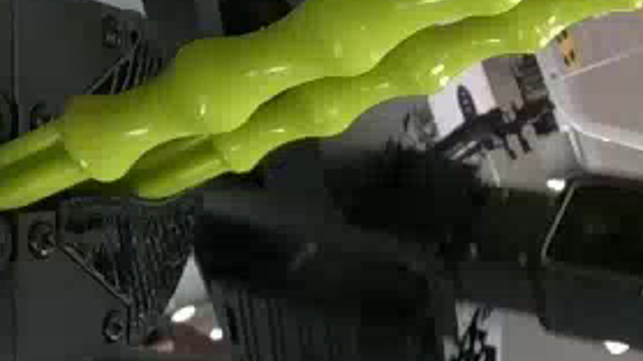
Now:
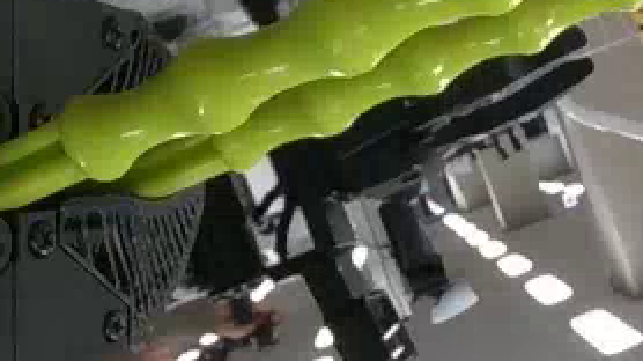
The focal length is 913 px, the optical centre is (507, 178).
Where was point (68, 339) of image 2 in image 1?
on the gripper
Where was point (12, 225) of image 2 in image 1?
on the gripper
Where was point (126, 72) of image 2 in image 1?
on the gripper
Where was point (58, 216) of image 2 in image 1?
on the gripper
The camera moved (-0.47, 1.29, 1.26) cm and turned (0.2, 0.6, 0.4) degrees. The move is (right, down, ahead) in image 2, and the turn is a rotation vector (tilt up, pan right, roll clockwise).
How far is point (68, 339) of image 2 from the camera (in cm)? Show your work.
Same point in image 1: it moves with the camera, so can't triangulate
Depth by eye ≈ 15.3 cm
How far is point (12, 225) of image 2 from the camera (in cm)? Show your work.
Same point in image 1: it moves with the camera, so can't triangulate
Depth by eye ≈ 14.3 cm
